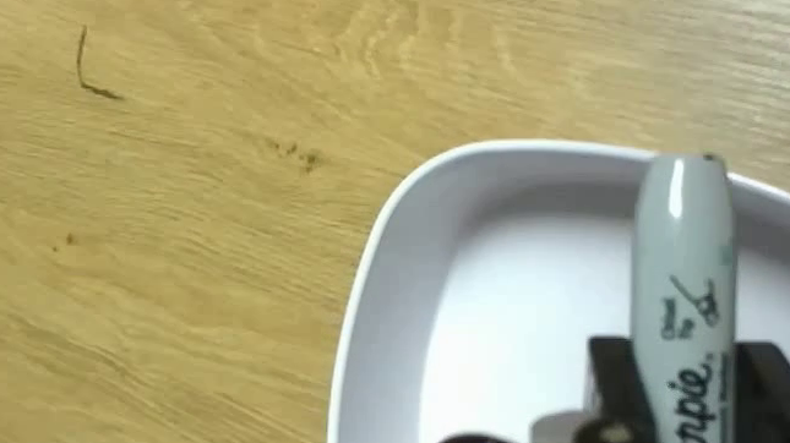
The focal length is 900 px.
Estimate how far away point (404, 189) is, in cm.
28.3
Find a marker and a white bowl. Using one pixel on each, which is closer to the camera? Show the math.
Marker: at (684, 252), depth ≈ 15.9 cm
White bowl: at (386, 357), depth ≈ 32.6 cm
Compare the depths: 15.9 < 32.6
Closer to the camera: marker
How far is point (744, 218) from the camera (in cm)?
28.8
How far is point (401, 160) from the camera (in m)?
0.359
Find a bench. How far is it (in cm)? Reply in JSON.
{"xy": [82, 242], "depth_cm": 41.7}
